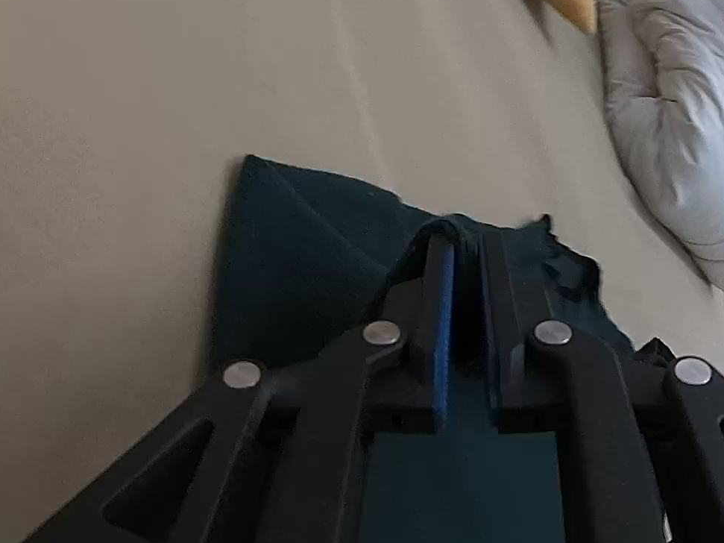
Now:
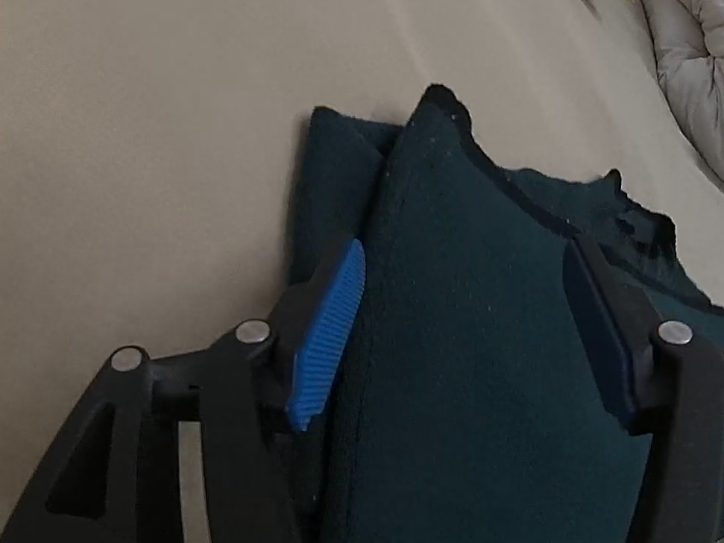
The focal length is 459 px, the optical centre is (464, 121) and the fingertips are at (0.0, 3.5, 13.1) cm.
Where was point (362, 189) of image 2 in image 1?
[289, 240]
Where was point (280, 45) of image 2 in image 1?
[219, 76]
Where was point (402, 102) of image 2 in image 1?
[336, 141]
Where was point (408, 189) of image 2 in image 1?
[332, 240]
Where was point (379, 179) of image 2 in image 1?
[306, 230]
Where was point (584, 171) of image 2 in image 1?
[516, 215]
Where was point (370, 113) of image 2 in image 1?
[302, 156]
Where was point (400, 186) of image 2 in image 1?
[324, 237]
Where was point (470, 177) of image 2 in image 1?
[395, 226]
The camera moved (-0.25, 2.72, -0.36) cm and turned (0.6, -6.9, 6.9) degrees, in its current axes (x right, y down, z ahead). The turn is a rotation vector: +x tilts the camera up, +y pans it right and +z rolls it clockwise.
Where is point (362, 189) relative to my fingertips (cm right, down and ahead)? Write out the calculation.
Same point in image 1: (289, 240)
Lens distortion: too large to triangulate
Depth ≈ 17.7 cm
Right of the camera = (x - centre x) × depth / focal length = (362 - 464) × 17.7 / 459 = -3.9 cm
Down from the camera = (y - centre y) × depth / focal length = (189 - 121) × 17.7 / 459 = 2.6 cm
Offset = (right, down, depth) - fingertips = (-3.9, 2.6, 17.7) - (0.0, 3.5, 13.1) = (-3.9, -0.9, 4.6) cm
Between the fingers? no
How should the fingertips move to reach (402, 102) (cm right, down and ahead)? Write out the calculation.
Same point in image 1: (336, 141)
Lens distortion: small
With the camera's turn undone = (336, 141) rotated by (-0.6, 6.9, -6.9) degrees = (397, 157)
Shift in y = 157 - 102 = 55 px
Pixels from centre = 157 - 121 = 36 px
Depth = (focal length × move down - pixels from centre × move ahead) / shift = (459 × 2.72 - 36 × (-0.36)) / 55 = (1248.48 - (-12.96)) / 55 = 1261.44 / 55 = 22.9 cm
Right of the camera = (x - centre x) × depth / focal length = (402 - 464) × 22.9 / 459 = -3.1 cm
Down from the camera = (y - centre y) × depth / focal length = (102 - 121) × 22.9 / 459 = -0.9 cm
Offset = (right, down, depth) - fingertips = (-3.1, -0.9, 22.9) - (0.0, 3.5, 13.1) = (-3.1, -4.4, 9.8) cm
Between the fingers? no
